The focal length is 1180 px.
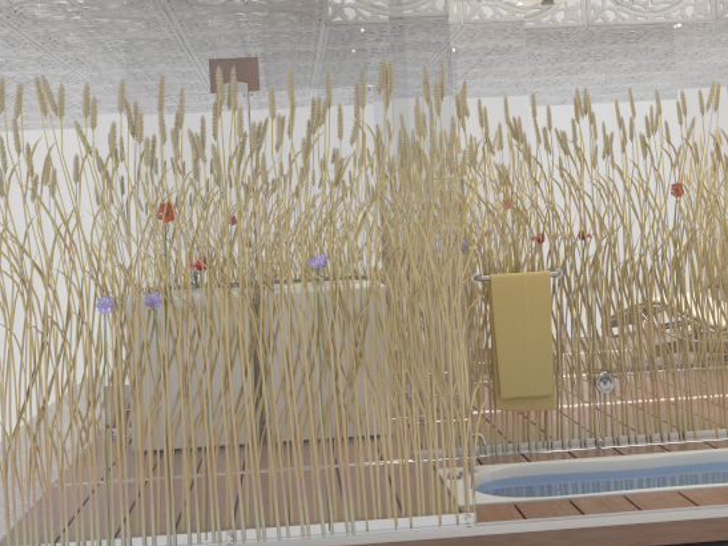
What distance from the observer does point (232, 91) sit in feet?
13.9

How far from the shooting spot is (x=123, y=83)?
4214 millimetres

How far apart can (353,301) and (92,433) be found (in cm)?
104

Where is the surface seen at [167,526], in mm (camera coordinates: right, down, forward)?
(-705, 905, 4287)

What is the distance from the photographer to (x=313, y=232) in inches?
168

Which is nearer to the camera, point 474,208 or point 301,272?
point 301,272

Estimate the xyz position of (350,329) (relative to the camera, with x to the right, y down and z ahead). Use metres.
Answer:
(-0.05, 0.20, 4.30)

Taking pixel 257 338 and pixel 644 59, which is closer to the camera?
pixel 257 338

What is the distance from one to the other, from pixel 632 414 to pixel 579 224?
942mm

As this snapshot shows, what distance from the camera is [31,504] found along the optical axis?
4.25m

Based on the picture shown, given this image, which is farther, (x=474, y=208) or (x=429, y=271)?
(x=474, y=208)

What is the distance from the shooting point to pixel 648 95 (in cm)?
560

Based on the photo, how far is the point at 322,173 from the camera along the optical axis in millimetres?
4271

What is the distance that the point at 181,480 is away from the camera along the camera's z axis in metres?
4.28

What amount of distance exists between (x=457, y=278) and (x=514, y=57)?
1658 millimetres

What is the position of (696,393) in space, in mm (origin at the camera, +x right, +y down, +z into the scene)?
(1593, 575, 5670)

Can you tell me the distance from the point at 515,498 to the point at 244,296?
1.39 metres

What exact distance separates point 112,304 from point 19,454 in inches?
24.5

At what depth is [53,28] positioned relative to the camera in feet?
13.7

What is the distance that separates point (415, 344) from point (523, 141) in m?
1.63

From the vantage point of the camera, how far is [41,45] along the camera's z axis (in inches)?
165
